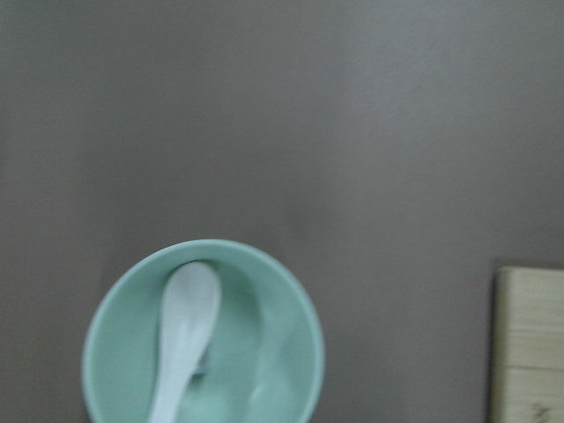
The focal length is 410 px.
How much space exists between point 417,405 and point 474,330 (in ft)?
0.21

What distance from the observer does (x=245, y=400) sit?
0.27 meters

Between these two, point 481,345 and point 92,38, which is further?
point 92,38

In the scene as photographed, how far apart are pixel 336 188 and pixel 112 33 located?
20.7 centimetres

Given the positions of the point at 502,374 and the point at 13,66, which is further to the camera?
the point at 13,66

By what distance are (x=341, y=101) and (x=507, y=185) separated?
0.444 ft

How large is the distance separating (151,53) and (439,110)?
22.1cm

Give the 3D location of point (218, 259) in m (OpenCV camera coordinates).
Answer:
(-0.041, 0.031, 0.258)

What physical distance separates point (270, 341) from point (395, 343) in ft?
0.28

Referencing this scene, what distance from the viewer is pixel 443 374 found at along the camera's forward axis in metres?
0.28

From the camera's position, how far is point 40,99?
30.6 cm

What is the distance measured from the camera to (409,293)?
0.935 ft

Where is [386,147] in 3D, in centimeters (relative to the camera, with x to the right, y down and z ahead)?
(7.6, -4.6, 29.9)

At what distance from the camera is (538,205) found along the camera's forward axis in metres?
0.29

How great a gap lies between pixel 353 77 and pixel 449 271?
158 mm

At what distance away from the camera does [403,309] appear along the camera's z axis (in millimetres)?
284

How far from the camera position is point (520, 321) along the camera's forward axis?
0.27m

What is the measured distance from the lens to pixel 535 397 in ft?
0.87

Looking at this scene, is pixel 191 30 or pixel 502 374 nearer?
pixel 502 374

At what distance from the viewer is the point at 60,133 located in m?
0.30

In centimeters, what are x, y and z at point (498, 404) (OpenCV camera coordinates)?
(14.2, 12.8, 26.7)
